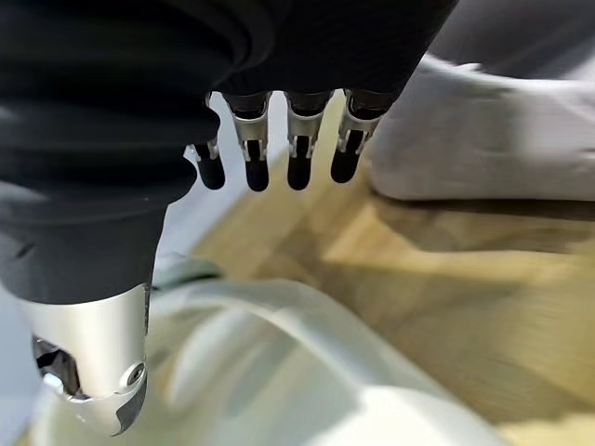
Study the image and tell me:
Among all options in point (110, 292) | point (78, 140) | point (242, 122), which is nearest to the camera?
point (78, 140)

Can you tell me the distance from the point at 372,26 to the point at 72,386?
0.375 feet

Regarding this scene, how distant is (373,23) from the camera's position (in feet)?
0.205

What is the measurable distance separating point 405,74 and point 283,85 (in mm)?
35

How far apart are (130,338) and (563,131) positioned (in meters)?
0.232

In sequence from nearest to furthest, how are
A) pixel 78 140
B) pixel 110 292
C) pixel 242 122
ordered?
pixel 78 140, pixel 110 292, pixel 242 122

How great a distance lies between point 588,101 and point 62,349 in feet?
0.810

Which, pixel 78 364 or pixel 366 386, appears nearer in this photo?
pixel 78 364

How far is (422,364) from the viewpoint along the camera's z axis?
18.9 centimetres

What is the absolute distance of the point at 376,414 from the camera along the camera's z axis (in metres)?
0.140

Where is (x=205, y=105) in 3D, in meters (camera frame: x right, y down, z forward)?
(-0.017, -0.029, 0.064)

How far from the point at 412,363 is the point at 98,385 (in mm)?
180

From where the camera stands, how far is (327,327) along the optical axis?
150 millimetres

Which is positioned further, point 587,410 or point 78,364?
point 587,410

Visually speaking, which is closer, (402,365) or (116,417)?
(116,417)

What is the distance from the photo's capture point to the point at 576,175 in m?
0.174

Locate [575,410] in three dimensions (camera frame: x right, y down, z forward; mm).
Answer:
(146, 87, 144)

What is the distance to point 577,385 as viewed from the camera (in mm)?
149

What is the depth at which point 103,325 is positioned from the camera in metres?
0.073

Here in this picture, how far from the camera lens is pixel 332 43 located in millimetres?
68

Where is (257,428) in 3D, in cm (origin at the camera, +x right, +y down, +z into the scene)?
(-1.7, 12.8, 19.7)

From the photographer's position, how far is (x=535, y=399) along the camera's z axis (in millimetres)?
154
